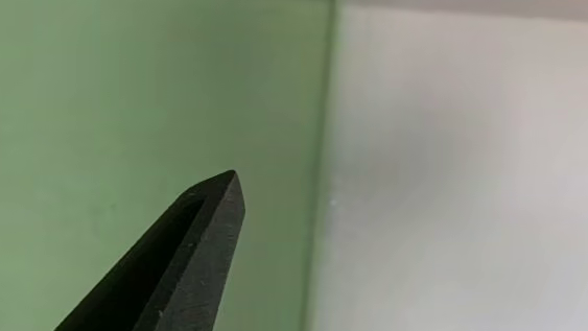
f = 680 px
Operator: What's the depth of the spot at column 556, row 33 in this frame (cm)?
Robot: 32.0 cm
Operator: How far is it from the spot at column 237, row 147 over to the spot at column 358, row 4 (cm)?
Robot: 9.2 cm
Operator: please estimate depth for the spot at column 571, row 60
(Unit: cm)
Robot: 31.6 cm
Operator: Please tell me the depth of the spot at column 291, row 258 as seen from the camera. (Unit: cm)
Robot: 32.0 cm
